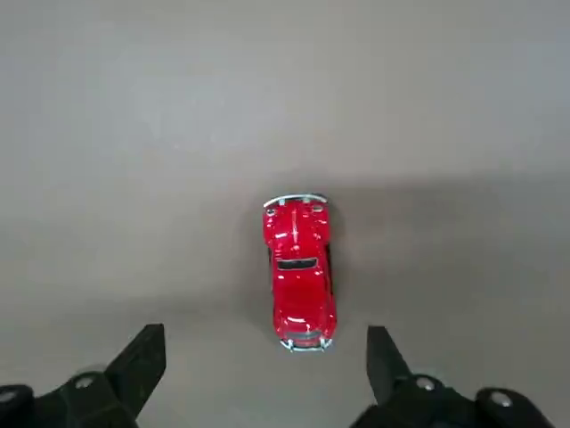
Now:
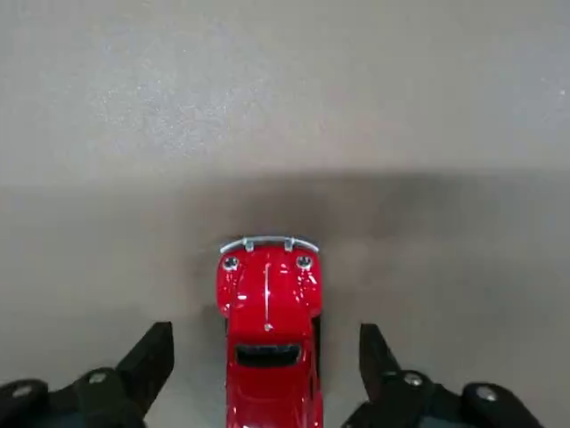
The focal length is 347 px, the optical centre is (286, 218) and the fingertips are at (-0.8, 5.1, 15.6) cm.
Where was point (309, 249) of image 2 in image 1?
[320, 200]
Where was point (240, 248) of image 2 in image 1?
[276, 203]
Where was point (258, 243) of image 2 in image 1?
[287, 199]
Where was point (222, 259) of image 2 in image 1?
[265, 210]
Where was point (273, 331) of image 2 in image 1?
[299, 250]
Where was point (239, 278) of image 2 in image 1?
[276, 220]
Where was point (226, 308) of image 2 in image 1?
[269, 238]
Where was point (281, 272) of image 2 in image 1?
[303, 216]
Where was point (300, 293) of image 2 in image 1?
[316, 228]
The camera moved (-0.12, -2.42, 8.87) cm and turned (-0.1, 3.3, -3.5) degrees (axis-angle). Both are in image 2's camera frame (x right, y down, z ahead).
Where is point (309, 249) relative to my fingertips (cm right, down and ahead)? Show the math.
In image 1: (320, 200)
Lens distortion: small
With the camera's turn undone = (320, 200) rotated by (0.1, -3.3, 3.5) degrees = (301, 201)
Parallax in y = 201 − 249 = -48 px
Pixels from centre = 201 − 218 = -17 px
Depth = (focal length × move down − pixels from centre × move ahead) / parallax = (347 × (-2.42) − (-17) × 8.87) / (-48) = (-839.74 − (-150.79)) / (-48) = -688.95 / (-48) = 14.4 cm
Right of the camera = (x − centre x) × depth / focal length = (309 − 286) × 14.4 / 347 = 1.0 cm
Down from the camera = (y − centre y) × depth / focal length = (249 − 218) × 14.4 / 347 = 1.3 cm
From the fingertips = (right, down, depth) − fingertips = (1.0, 1.3, 14.4) − (-0.8, 5.1, 15.6) = (1.8, -3.8, -1.2) cm
Between the fingers? no
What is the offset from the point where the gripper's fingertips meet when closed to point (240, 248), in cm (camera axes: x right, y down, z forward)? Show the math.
In image 1: (276, 203)
Lens distortion: small
With the camera's turn undone = (276, 203) rotated by (0.1, -3.3, 3.5) degrees = (257, 201)
Parallax in y = 201 − 248 = -47 px
Pixels from centre = 201 − 218 = -17 px
Depth = (focal length × move down − pixels from centre × move ahead) / parallax = (347 × (-2.42) − (-17) × 8.87) / (-47) = (-839.74 − (-150.79)) / (-47) = -688.95 / (-47) = 14.7 cm
Right of the camera = (x − centre x) × depth / focal length = (240 − 286) × 14.7 / 347 = -1.9 cm
Down from the camera = (y − centre y) × depth / focal length = (248 − 218) × 14.7 / 347 = 1.3 cm
From the fingertips = (right, down, depth) − fingertips = (-1.9, 1.3, 14.7) − (-0.8, 5.1, 15.6) = (-1.1, -3.8, -0.9) cm
Between the fingers? no
